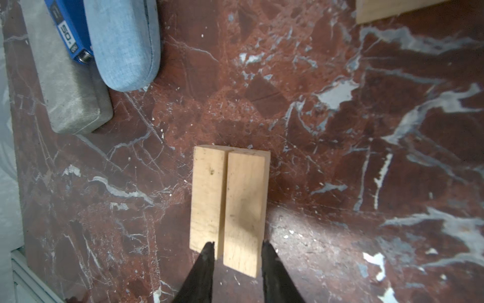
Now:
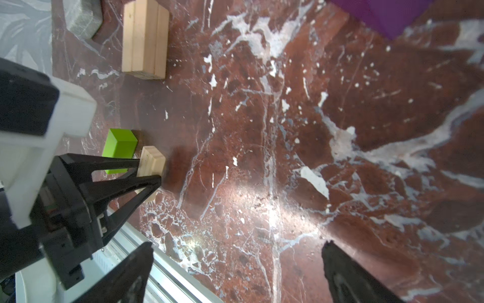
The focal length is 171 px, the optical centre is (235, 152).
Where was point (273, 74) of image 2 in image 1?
out of view
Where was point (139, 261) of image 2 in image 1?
on the gripper
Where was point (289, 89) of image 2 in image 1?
out of view
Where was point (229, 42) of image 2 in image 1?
[435, 253]
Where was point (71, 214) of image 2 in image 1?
out of view
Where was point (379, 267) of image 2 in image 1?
out of view
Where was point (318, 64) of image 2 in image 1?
out of view
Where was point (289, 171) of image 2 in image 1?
out of view
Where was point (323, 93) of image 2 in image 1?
out of view
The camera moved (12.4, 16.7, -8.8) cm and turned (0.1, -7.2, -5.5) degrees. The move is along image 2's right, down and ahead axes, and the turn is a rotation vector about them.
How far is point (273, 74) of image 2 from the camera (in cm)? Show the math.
Match in image 1: out of view, so can't triangulate
Depth ~ 14.7 cm
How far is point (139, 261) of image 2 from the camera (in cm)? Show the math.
Match in image 1: it moves with the camera, so can't triangulate
Depth ~ 8.1 cm
